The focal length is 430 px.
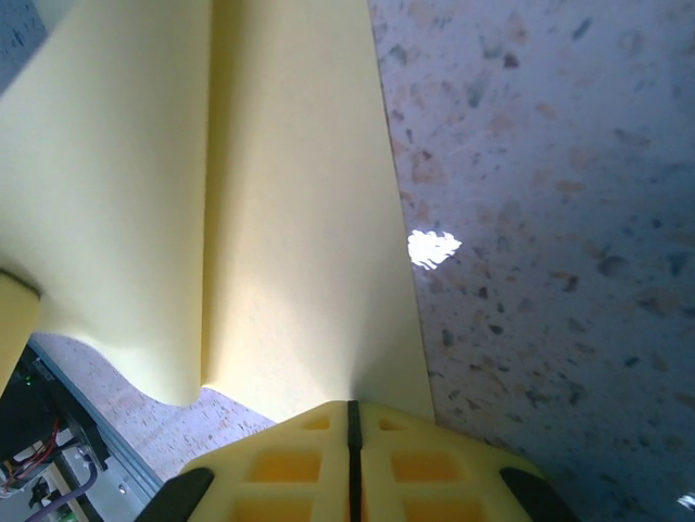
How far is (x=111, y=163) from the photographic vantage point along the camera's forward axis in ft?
0.253

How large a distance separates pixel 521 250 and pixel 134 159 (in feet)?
0.224

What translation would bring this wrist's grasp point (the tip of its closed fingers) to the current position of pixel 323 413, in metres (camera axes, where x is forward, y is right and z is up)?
(-0.011, -0.006, 0.006)

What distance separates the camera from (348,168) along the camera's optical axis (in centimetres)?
6.6

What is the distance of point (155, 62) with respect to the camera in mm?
68

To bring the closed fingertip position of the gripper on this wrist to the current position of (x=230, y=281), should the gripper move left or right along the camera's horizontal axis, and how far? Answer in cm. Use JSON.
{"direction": "left", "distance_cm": 3.0}

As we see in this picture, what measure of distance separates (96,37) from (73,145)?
0.064 ft

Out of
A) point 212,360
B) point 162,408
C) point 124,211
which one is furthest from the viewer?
point 162,408

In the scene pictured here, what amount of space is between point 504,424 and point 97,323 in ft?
0.316

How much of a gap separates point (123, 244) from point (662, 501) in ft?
0.335

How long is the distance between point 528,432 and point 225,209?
0.231ft

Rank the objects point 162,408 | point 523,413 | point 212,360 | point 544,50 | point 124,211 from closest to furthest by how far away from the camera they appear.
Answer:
point 544,50, point 523,413, point 124,211, point 212,360, point 162,408

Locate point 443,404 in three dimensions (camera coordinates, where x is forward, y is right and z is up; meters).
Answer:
(0.075, 0.017, -0.024)

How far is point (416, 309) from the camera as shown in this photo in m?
0.070

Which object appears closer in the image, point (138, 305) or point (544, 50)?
point (544, 50)

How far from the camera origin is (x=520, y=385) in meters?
0.063

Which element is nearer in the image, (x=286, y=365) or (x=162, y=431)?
(x=286, y=365)

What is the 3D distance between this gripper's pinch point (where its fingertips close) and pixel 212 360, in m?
0.057

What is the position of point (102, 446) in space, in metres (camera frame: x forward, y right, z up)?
(0.382, -0.224, -0.164)

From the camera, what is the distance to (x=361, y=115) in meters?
0.061

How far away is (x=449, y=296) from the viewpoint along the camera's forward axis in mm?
64

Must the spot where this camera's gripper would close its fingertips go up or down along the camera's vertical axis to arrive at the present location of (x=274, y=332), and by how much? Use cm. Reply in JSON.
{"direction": "up", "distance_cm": 1.9}

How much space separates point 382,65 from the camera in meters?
0.056

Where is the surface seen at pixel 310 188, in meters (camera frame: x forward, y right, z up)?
(0.072, -0.007, 0.013)

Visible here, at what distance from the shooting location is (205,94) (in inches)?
2.92

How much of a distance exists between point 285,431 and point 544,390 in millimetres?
43
